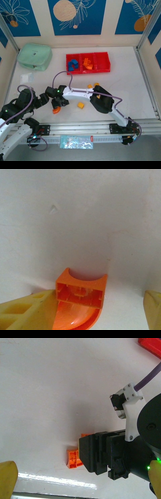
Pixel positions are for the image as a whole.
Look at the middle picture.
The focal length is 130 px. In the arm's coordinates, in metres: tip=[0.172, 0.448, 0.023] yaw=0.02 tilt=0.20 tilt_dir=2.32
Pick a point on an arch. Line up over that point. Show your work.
Arch: at (80, 298)
Going straight down, the gripper lands at: (101, 296)
Error right in the picture ~ -0.013 m
Error up in the picture ~ 0.003 m
Picture right, in the arm's axes = (cos(yaw), sin(yaw)) = (cos(0.02), sin(0.02)) = (1.000, 0.020)
Picture up, in the arm's axes = (-sin(yaw), cos(yaw)) = (-0.020, 1.000)
Move = error right * picture right + error up * picture up = -0.013 * (1.000, 0.020) + 0.003 * (-0.020, 1.000) = (-0.013, 0.003) m
Goal = tip + move = (0.172, 0.448) + (-0.013, 0.003) = (0.159, 0.451) m
Length of the move = sqrt((-0.013)**2 + 0.003**2) = 0.013 m
Lined up to begin with (within 0.02 m)? 0.013 < 0.02, so yes
